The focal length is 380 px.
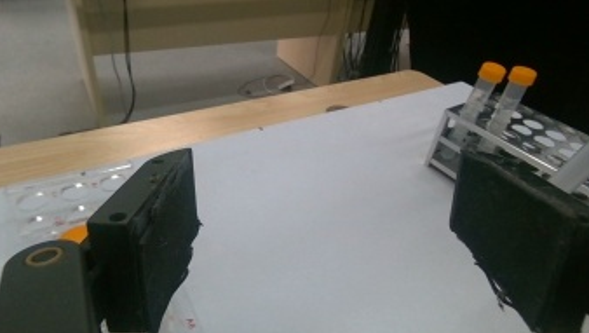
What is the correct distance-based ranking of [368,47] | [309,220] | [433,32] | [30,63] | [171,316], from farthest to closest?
[30,63], [368,47], [433,32], [309,220], [171,316]

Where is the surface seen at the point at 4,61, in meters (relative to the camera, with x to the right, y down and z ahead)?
(-1.579, -0.569, 2.005)

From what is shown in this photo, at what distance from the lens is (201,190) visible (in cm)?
36.0

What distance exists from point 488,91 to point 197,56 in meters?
2.18

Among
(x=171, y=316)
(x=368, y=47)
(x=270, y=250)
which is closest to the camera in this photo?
(x=171, y=316)

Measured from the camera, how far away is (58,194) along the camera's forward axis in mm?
239

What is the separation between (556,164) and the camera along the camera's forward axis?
0.34 m

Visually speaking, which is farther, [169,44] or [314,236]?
[169,44]

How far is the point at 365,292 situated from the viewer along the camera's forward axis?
0.29 meters

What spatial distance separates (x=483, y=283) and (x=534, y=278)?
0.27m

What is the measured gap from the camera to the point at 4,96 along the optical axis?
1.72 m

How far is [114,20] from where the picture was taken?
1.34 metres

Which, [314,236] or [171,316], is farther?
[314,236]

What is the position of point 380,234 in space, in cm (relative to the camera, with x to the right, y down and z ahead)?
(7.8, 6.1, 34.4)

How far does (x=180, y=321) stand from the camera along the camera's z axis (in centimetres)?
18.2

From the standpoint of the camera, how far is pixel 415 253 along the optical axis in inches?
12.99

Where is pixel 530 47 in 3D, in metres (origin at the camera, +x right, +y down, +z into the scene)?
(0.680, -0.342, 1.100)

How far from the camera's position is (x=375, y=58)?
157.6 centimetres

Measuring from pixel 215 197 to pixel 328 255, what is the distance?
119 mm

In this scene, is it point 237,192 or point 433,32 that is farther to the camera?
point 433,32

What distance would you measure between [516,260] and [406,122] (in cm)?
45.6

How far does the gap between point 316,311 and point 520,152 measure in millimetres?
239

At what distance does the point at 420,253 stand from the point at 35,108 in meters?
1.88
